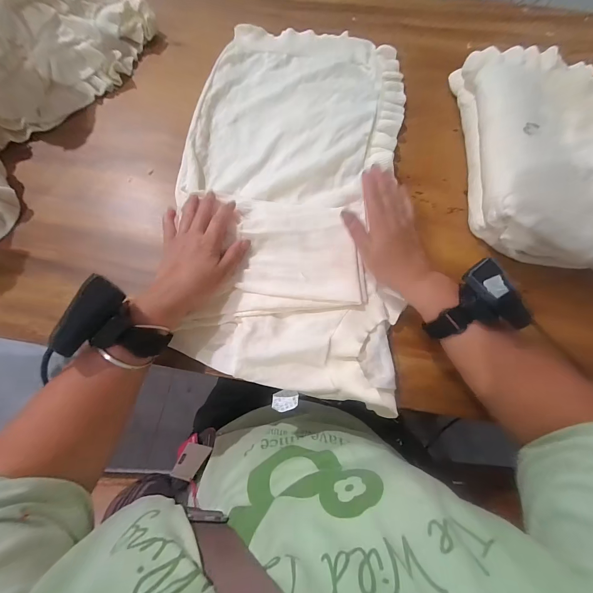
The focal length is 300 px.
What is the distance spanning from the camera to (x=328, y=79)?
1.559ft

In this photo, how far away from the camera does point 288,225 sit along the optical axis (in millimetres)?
387

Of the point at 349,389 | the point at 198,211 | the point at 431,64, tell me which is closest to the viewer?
the point at 349,389

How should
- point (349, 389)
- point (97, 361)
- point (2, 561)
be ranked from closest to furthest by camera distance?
point (2, 561) < point (97, 361) < point (349, 389)

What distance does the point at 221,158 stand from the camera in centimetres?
43.4

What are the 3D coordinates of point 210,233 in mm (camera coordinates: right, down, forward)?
(-101, -74, 347)

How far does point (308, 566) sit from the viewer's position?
19.8 cm

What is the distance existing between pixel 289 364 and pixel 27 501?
23.2 centimetres

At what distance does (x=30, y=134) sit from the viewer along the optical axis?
0.43 metres

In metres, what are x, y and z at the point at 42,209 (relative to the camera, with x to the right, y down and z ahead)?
(-0.345, -0.118, 0.402)

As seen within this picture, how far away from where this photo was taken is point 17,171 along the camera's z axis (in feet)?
1.38

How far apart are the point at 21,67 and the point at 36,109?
0.05 meters

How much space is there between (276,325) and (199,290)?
9.5 cm

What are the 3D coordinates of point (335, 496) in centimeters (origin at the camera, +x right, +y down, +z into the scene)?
(3.3, 16.7, 24.7)

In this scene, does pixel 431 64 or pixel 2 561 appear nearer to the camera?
pixel 2 561

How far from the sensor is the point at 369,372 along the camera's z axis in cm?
33.8

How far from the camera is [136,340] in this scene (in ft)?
0.92

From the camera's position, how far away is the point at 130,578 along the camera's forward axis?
0.18 meters

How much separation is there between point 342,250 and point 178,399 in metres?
0.88

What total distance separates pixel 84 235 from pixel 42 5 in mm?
335

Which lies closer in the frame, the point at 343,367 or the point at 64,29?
the point at 343,367

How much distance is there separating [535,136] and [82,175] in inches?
23.48

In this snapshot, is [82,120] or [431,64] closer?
[82,120]
